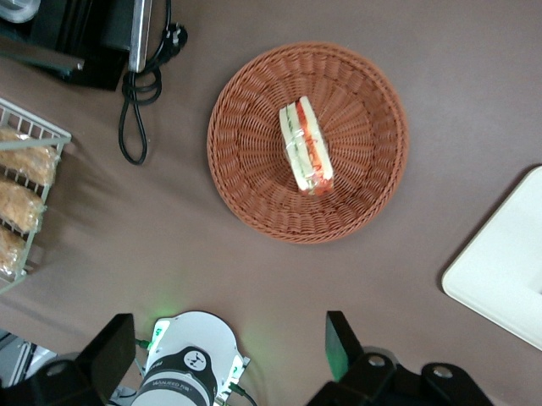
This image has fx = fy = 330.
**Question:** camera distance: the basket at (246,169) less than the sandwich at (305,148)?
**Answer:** no

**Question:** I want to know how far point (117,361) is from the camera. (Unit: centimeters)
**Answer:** 12.7 cm

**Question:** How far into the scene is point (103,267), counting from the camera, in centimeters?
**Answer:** 62.9 cm

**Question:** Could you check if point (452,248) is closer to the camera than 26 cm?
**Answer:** no

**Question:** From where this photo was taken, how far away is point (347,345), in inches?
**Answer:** 4.6 in

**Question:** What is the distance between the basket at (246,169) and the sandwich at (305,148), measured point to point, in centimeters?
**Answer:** 12.9 cm

